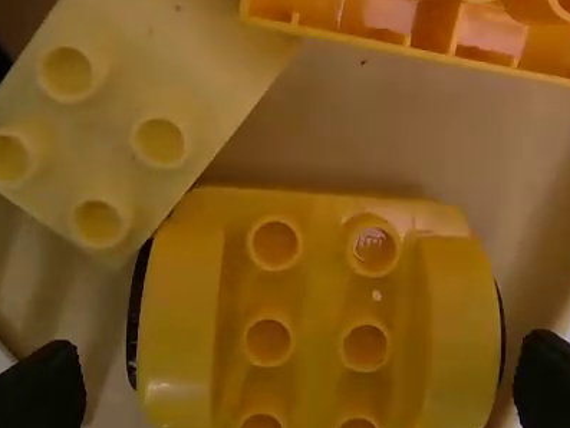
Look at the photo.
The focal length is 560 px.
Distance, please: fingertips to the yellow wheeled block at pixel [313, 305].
Estimated at 1.2 centimetres.
